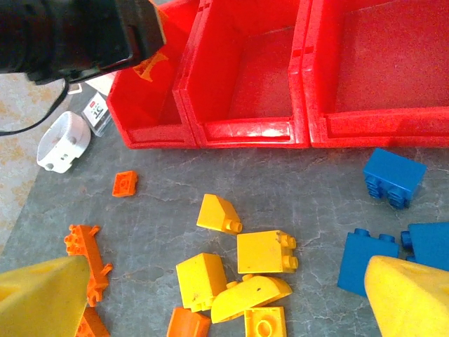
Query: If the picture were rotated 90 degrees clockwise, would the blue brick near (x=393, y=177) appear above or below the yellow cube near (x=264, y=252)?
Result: below
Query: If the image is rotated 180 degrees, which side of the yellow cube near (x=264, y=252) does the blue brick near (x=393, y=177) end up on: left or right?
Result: left
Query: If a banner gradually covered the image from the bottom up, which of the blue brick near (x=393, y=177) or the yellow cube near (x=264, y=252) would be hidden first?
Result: the yellow cube
